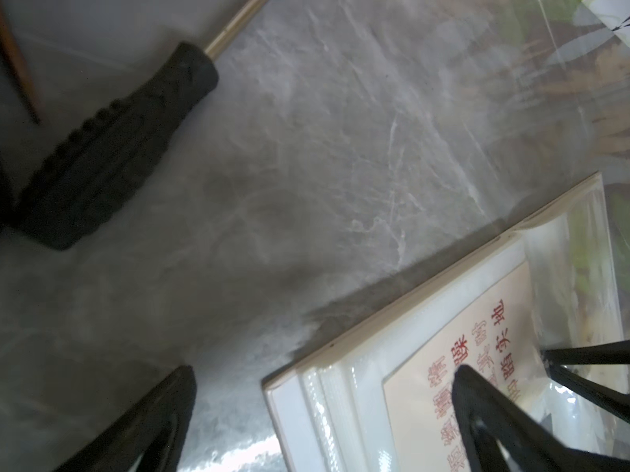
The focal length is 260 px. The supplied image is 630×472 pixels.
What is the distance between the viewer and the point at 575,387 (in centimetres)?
19.6

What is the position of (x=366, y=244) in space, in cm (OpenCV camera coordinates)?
(2.7, 0.4, 13.9)

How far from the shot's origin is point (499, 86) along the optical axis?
200mm

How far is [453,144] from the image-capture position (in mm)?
172

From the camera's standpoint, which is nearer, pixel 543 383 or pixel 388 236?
pixel 388 236

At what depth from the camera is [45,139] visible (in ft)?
0.268

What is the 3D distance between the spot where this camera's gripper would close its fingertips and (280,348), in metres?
0.027

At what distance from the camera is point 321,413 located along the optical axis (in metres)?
0.123

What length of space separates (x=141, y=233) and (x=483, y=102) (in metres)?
0.226

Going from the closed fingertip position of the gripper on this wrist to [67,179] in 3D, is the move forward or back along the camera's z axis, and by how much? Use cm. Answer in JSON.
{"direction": "back", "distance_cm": 2.2}

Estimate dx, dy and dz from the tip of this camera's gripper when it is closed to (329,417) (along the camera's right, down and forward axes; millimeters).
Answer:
(5, 30, 29)

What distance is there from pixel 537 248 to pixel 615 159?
255mm

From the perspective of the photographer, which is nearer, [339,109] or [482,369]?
[339,109]

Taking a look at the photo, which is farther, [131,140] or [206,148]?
[206,148]

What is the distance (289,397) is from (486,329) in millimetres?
135

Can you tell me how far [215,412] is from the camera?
10.4 cm

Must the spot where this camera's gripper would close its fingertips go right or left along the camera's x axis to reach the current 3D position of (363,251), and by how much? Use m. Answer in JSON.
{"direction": "right", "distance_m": 0.023}

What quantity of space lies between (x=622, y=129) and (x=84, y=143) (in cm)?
54.9

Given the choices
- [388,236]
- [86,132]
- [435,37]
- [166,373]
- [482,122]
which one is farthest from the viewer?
[482,122]

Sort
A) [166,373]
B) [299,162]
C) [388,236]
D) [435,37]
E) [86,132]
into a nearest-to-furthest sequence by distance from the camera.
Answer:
[86,132], [166,373], [299,162], [388,236], [435,37]

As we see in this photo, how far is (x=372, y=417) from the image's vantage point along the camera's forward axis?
132 mm

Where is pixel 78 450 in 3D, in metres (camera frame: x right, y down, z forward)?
(-0.074, 0.063, 0.085)

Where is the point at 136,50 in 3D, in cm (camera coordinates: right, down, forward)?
(-6.2, -6.1, 9.3)

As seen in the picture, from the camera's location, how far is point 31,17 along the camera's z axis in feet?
0.266

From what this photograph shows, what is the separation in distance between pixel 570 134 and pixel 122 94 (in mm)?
367

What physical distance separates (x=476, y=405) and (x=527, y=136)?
0.228 meters

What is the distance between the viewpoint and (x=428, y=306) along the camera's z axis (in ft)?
0.484
